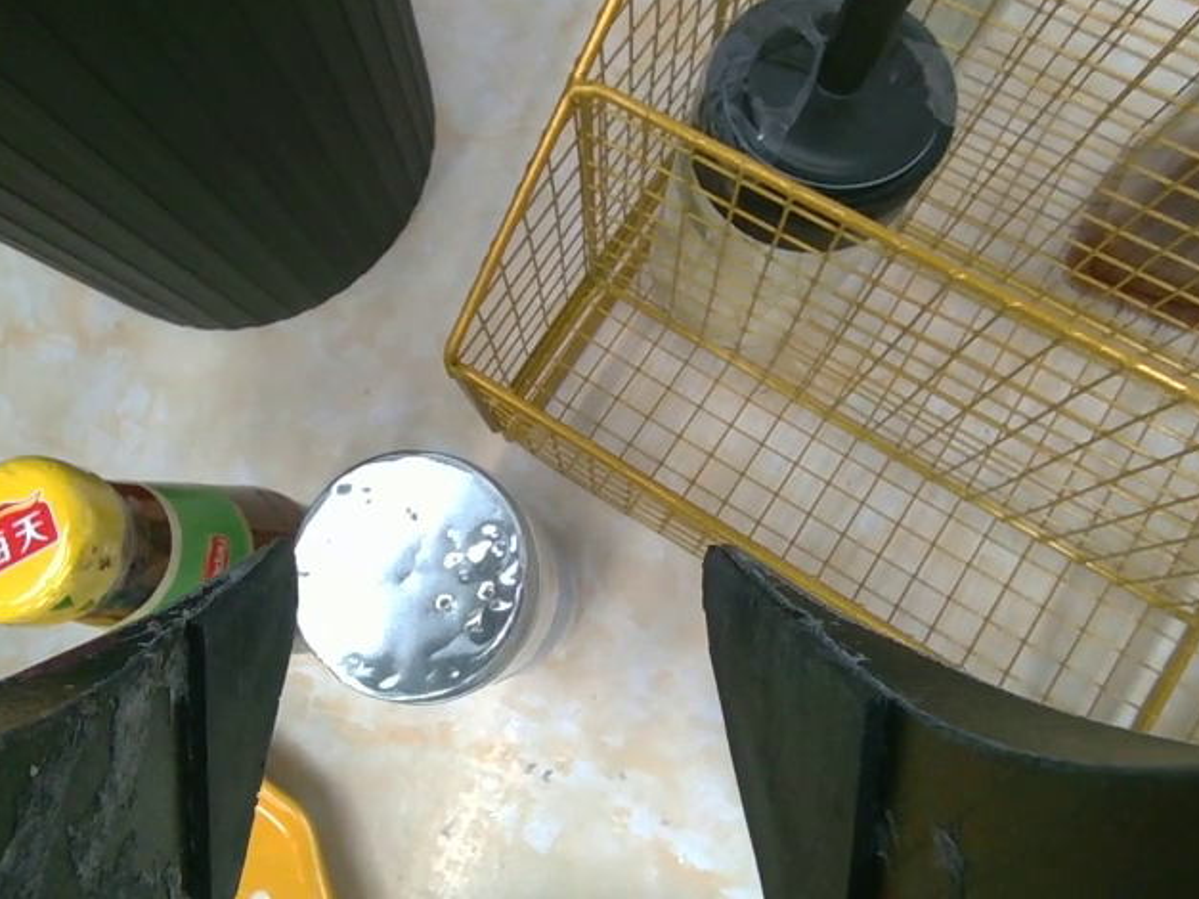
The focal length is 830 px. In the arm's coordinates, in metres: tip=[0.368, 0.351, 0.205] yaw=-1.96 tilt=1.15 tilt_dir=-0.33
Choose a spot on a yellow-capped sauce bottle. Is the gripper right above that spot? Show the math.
Yellow-capped sauce bottle: at (35, 540)
Spot straight below the gripper: (523, 582)
Gap right in the image: about -0.088 m
Gap up in the image: about 0.004 m
Image right, in the arm's axes = (cos(yaw), sin(yaw)) = (cos(-1.96), sin(-1.96)) = (-0.379, -0.925)
Image up, in the arm's axes = (-sin(yaw), cos(yaw)) = (0.925, -0.379)
Move = gap right * image right + gap up * image up = -0.088 * (-0.379, -0.925) + 0.004 * (0.925, -0.379) = (0.037, 0.080) m
New position = tip + move = (0.368, 0.351) + (0.037, 0.080) = (0.405, 0.431) m
Distance to move = sqrt(0.037^2 + 0.080^2) = 0.088 m
Lined up (within 0.02 m)? 0.088 >= 0.02, so no
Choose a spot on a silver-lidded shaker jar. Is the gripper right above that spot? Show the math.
Silver-lidded shaker jar: at (414, 574)
Spot straight below the gripper: (523, 582)
Gap right in the image: about -0.025 m
Gap up in the image: about 0.002 m
Image right, in the arm's axes = (cos(yaw), sin(yaw)) = (cos(-1.96), sin(-1.96)) = (-0.379, -0.925)
Image up, in the arm's axes = (-sin(yaw), cos(yaw)) = (0.925, -0.379)
Move = gap right * image right + gap up * image up = -0.025 * (-0.379, -0.925) + 0.002 * (0.925, -0.379) = (0.011, 0.022) m
New position = tip + move = (0.368, 0.351) + (0.011, 0.022) = (0.379, 0.373) m
Distance to move = sqrt(0.011^2 + 0.022^2) = 0.025 m
Lined up (within 0.02 m)? 0.025 >= 0.02, so no
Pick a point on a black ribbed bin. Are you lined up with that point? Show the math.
Black ribbed bin: at (92, 134)
Spot straight below the gripper: (523, 582)
Gap right in the image: about -0.112 m
Gap up in the image: about 0.115 m
Image right, in the arm's axes = (cos(yaw), sin(yaw)) = (cos(-1.96), sin(-1.96)) = (-0.379, -0.925)
Image up, in the arm's axes = (-sin(yaw), cos(yaw)) = (0.925, -0.379)
Move = gap right * image right + gap up * image up = -0.112 * (-0.379, -0.925) + 0.115 * (0.925, -0.379) = (0.149, 0.060) m
New position = tip + move = (0.368, 0.351) + (0.149, 0.060) = (0.517, 0.411) m
Distance to move = sqrt(0.149^2 + 0.060^2) = 0.161 m
Lined up (within 0.02 m)? 0.161 >= 0.02, so no
